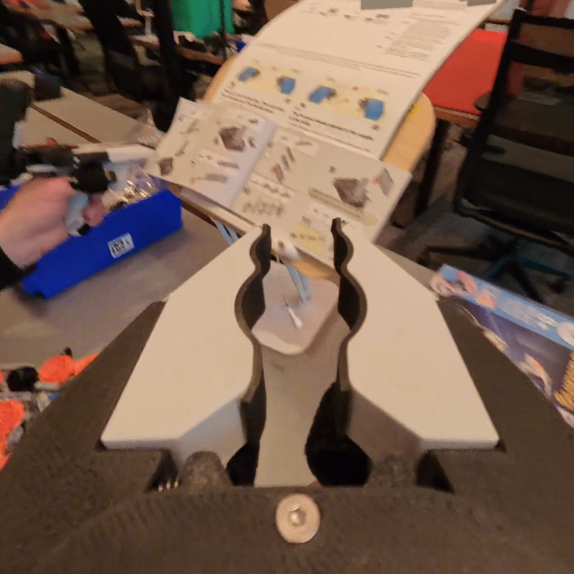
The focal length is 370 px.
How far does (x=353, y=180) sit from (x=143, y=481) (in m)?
0.377

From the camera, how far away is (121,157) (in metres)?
0.486

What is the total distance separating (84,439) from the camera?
2.59 inches

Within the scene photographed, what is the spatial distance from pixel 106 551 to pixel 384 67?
477 millimetres

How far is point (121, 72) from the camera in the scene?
257.5cm

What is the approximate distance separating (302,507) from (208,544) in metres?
0.013

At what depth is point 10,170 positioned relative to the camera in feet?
1.514

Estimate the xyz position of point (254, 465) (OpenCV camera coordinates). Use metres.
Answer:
(-0.033, 0.187, 0.411)

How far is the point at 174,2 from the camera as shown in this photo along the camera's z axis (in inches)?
107.52

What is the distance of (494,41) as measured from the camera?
125.9 centimetres

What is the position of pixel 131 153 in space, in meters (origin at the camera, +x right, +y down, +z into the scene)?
(-0.205, -0.181, 0.491)

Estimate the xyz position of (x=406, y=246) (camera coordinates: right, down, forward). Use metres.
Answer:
(0.638, -0.230, 1.926)

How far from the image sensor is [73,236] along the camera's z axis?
1.849 ft

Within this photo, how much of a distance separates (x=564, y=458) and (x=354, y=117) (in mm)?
413

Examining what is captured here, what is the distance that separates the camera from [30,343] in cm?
53.2

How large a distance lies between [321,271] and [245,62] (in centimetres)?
33.7

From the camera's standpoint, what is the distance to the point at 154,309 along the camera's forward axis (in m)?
0.092
